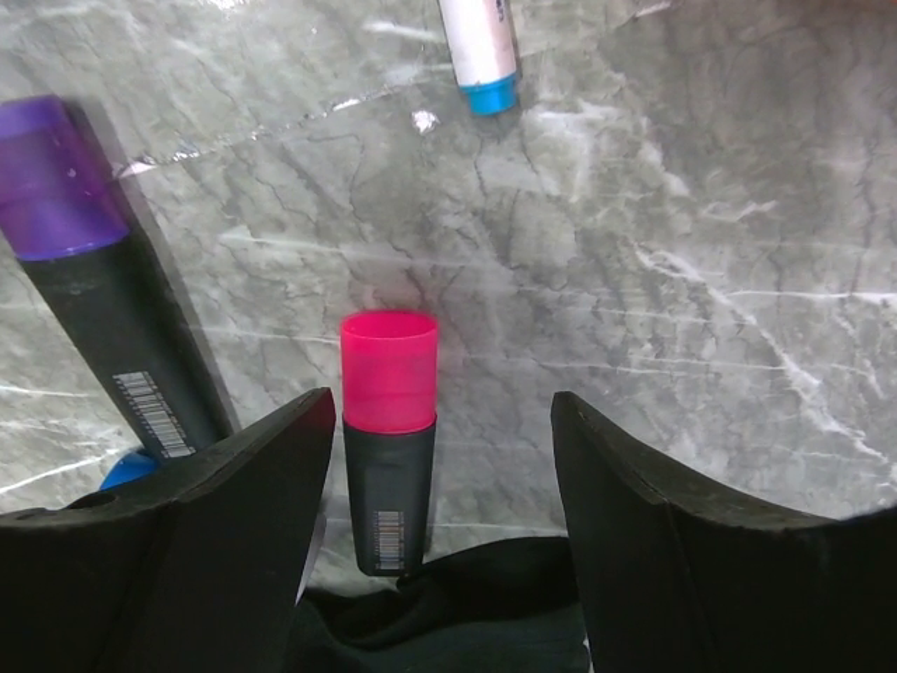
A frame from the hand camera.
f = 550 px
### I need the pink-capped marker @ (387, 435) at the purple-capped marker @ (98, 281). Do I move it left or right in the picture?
left

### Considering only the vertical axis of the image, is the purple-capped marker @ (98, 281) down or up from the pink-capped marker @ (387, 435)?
up

